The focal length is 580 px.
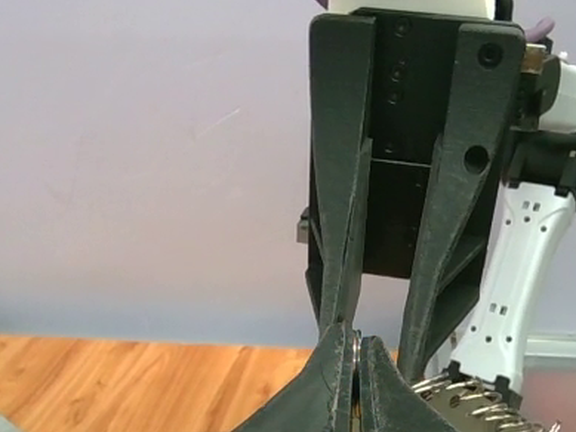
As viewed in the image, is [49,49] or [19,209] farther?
[19,209]

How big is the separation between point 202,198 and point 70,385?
307mm

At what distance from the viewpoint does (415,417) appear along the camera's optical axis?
0.277 ft

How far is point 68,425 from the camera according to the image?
71.3 centimetres

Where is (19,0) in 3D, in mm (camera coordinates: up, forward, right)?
(268, 794, -333)

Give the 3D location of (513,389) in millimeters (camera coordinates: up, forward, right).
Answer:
(-154, 482, 199)

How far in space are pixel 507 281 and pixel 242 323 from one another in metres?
0.489

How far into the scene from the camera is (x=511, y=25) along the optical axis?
0.186 metres

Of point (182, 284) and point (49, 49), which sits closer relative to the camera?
point (49, 49)

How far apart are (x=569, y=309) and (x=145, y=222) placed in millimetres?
632

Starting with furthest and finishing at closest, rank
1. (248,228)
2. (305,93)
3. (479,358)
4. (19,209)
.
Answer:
1. (19,209)
2. (248,228)
3. (305,93)
4. (479,358)

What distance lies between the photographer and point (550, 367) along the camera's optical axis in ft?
2.454

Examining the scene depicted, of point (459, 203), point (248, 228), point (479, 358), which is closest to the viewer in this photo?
point (459, 203)

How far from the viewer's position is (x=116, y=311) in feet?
3.086

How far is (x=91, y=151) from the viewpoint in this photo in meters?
0.851

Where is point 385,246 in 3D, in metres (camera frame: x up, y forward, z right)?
(-0.012, 0.229, 0.039)

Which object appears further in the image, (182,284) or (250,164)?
(182,284)

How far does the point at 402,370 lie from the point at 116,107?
731mm

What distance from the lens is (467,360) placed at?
50.5 cm

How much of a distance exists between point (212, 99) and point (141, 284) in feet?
1.024

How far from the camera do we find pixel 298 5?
2.393 ft

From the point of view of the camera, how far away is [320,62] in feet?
0.645
